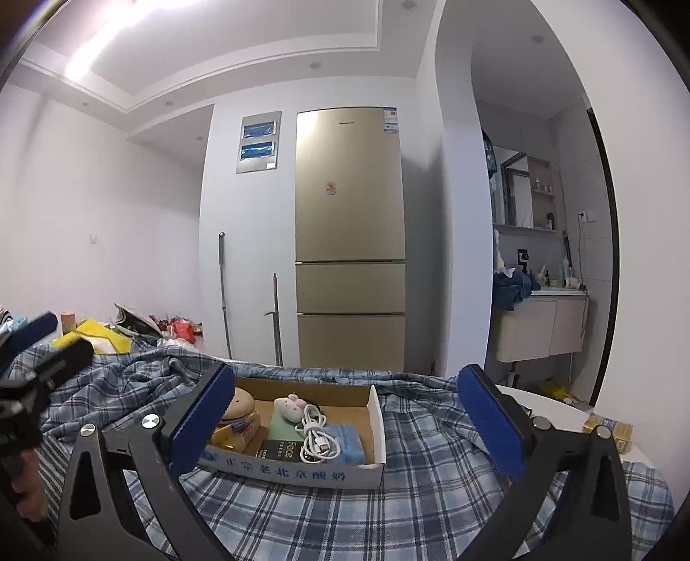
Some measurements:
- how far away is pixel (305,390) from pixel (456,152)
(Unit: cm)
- 138.0 centimeters.
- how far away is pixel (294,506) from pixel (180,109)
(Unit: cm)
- 291.2 centimeters.
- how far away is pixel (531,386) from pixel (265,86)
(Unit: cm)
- 329.4 centimeters.
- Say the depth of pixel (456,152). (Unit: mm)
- 1207 millimeters.
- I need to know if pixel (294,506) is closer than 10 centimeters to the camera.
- No.
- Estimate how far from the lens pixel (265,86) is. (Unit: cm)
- 166.7 centimeters.
